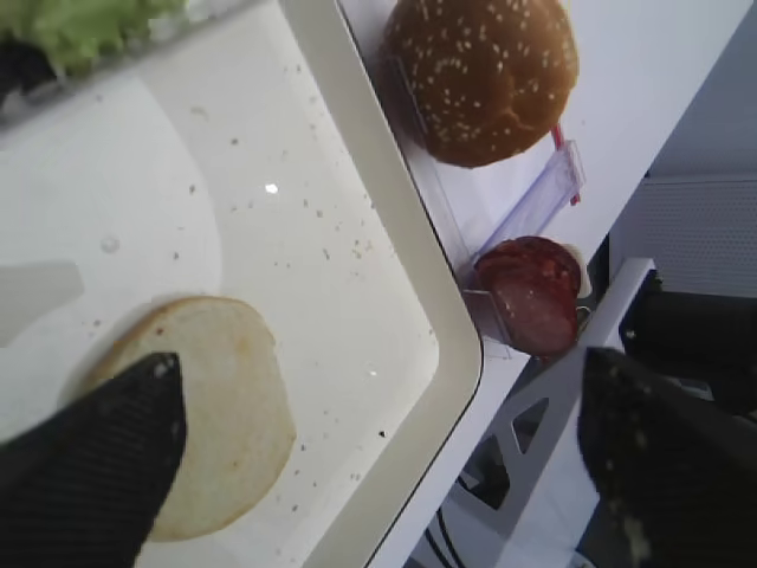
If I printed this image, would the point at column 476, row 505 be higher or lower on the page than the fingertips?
Lower.

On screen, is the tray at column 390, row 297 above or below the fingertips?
Above.

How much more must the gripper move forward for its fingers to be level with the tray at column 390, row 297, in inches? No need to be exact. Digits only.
7

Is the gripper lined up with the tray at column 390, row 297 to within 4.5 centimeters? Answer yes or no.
No.

